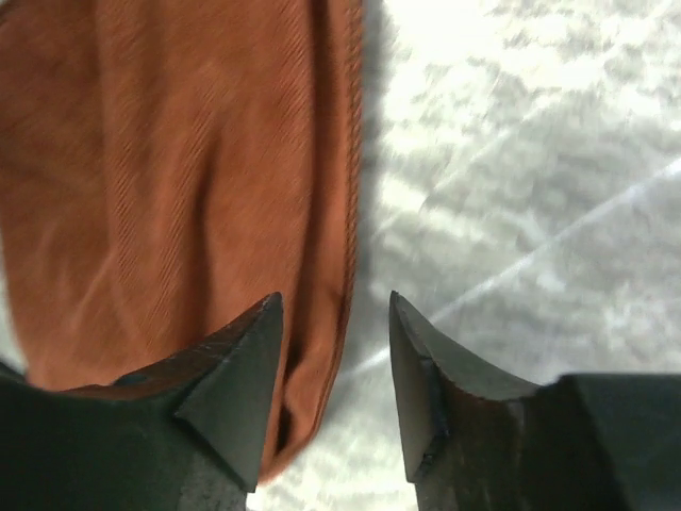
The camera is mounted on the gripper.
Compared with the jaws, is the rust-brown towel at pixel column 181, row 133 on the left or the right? Left
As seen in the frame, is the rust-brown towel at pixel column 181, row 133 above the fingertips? Yes
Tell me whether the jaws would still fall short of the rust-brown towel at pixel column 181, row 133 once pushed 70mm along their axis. No
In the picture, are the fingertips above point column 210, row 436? Yes
